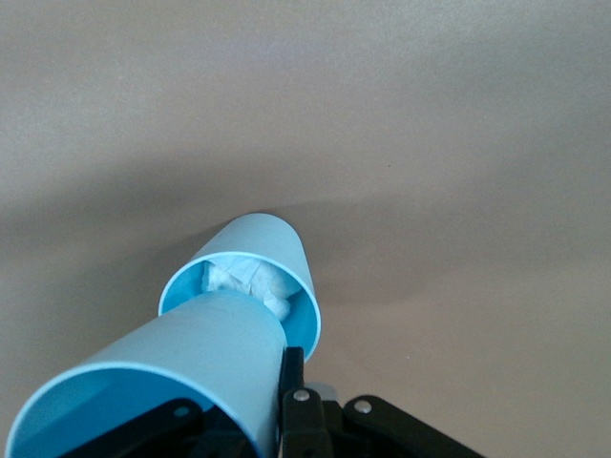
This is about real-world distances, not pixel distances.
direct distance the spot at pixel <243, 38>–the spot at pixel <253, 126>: 47 millimeters
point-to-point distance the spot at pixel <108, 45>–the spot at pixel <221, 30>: 63 millimeters
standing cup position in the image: <287, 259>
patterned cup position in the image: no patterned cup visible
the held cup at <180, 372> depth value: 101 millimeters
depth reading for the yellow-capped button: not visible
